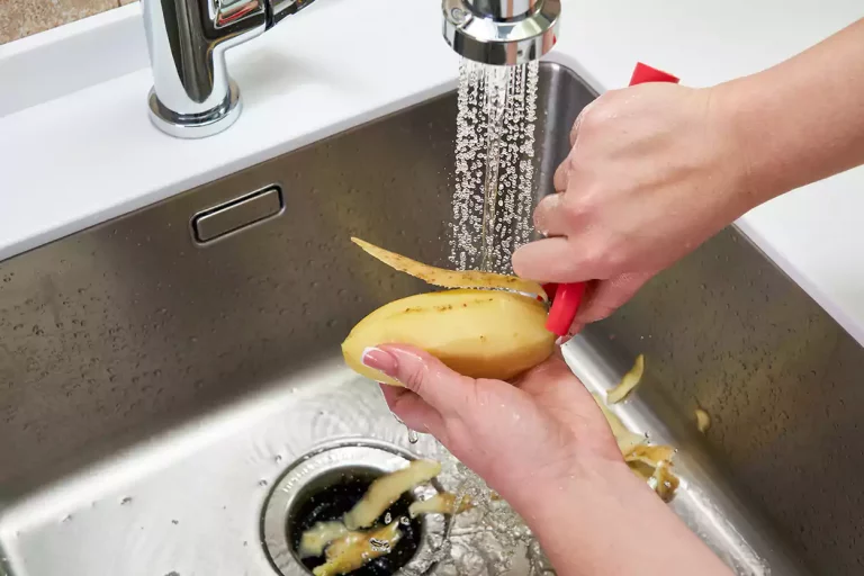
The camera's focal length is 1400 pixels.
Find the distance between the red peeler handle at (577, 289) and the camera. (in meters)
0.71 m

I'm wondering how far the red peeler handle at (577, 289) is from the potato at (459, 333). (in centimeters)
7 cm

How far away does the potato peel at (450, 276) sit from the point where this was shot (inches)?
29 in

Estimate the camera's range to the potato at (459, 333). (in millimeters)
722 mm

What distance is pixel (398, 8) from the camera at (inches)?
35 in

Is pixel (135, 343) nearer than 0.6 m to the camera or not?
no

